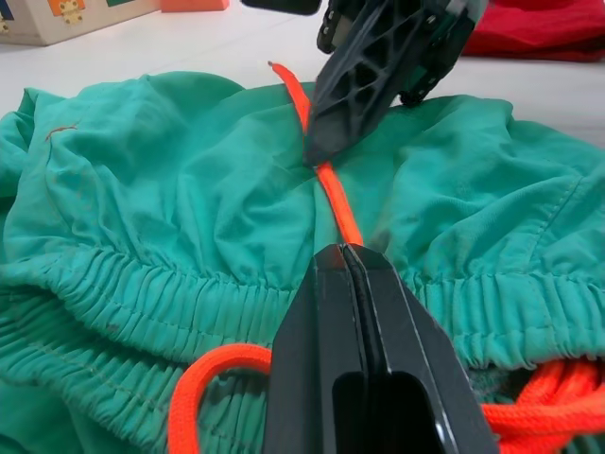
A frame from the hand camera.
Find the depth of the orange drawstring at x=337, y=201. About 0.122 m.
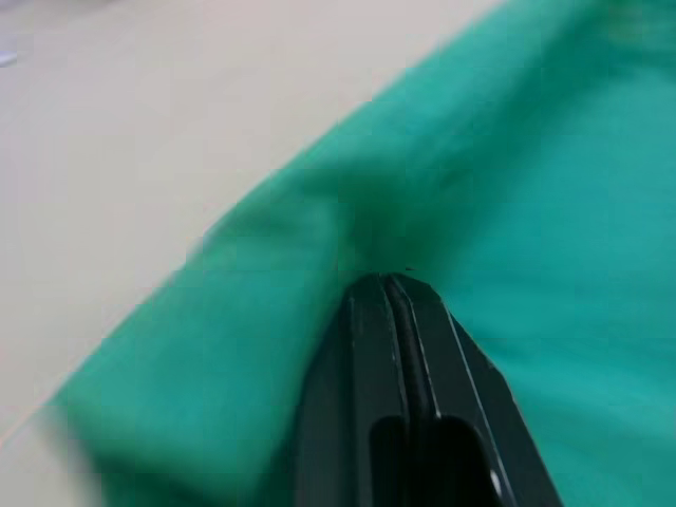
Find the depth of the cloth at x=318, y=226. About 0.086 m.
